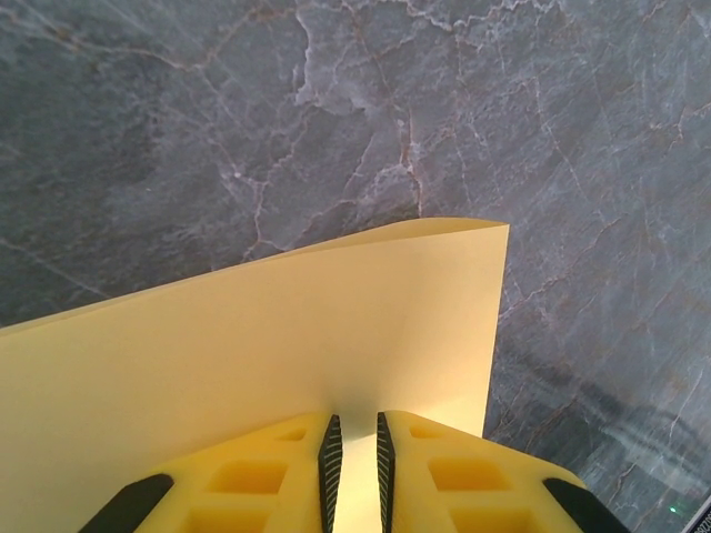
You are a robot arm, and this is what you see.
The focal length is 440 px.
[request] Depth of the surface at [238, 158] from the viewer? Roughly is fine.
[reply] 7 centimeters.
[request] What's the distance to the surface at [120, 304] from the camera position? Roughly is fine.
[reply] 6 centimeters.
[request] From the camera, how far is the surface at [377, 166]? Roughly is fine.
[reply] 8 centimeters.
